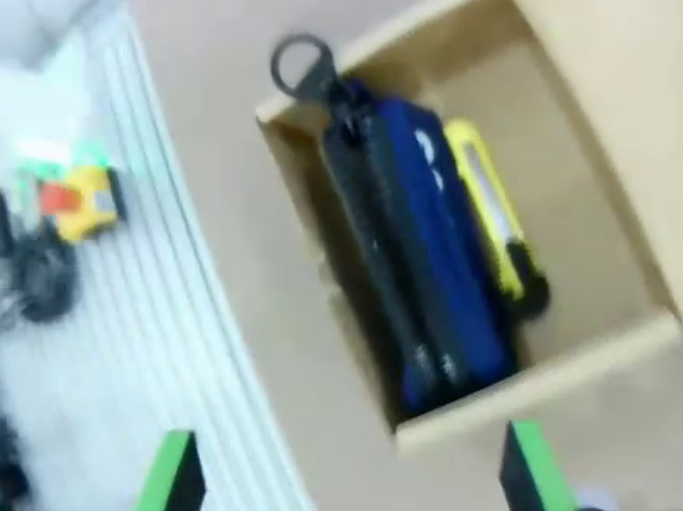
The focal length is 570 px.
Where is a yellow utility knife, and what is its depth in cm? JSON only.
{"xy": [521, 279], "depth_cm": 36.8}
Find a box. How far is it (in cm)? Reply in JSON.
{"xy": [657, 112], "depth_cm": 26.1}
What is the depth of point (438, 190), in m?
0.327
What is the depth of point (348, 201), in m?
0.327
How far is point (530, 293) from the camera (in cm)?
36.6
